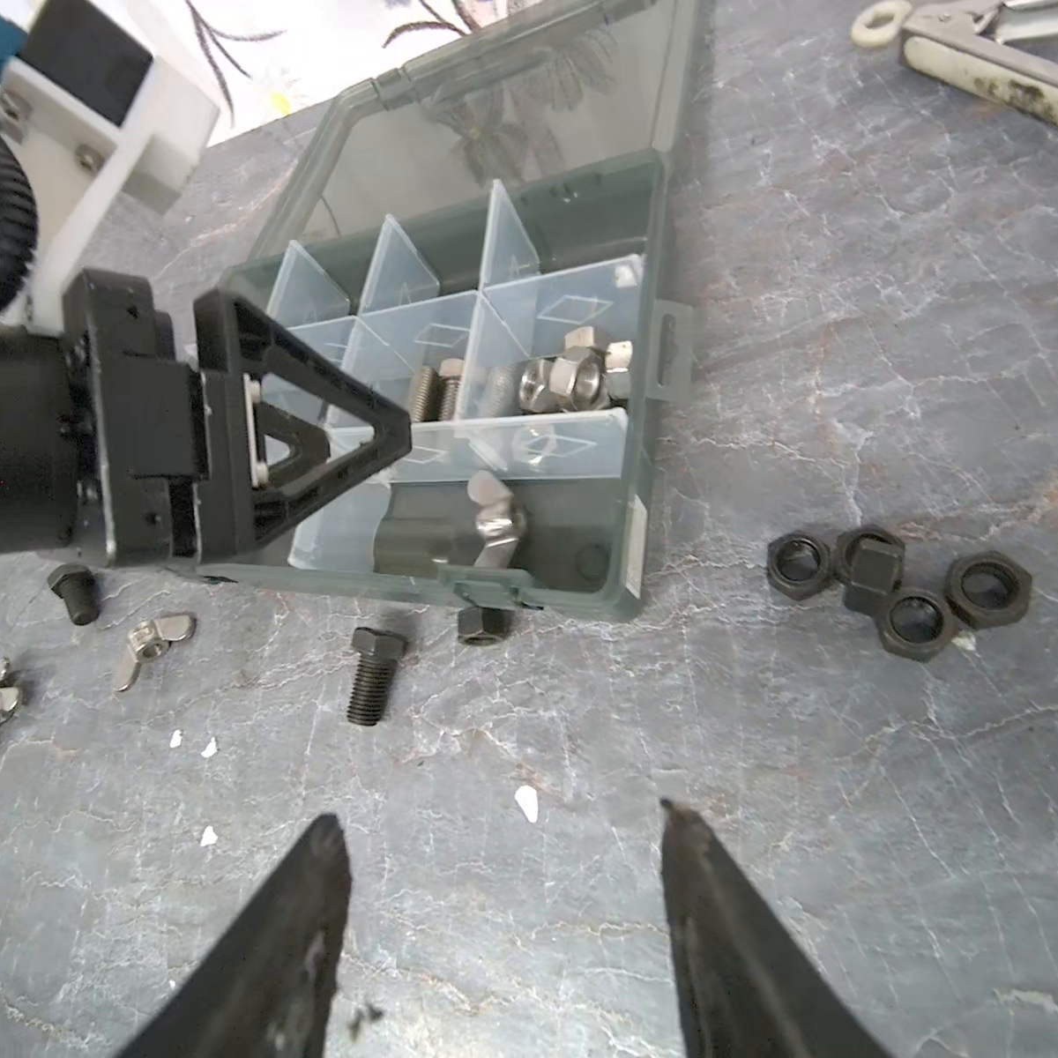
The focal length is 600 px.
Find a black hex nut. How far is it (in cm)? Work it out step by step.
Pixel: (916, 622)
Edges: (887, 650), (941, 597)
Apparent size = sqrt((941 - 887)**2 + (650 - 597)**2) = 76 px
Actual size ~ 2.4 cm
Distance = focal length * actual size / apparent size = 600 * 2.4 / 76 = 18.9 cm
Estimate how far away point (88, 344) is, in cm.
13.9
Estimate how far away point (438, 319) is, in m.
0.293
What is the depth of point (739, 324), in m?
0.272
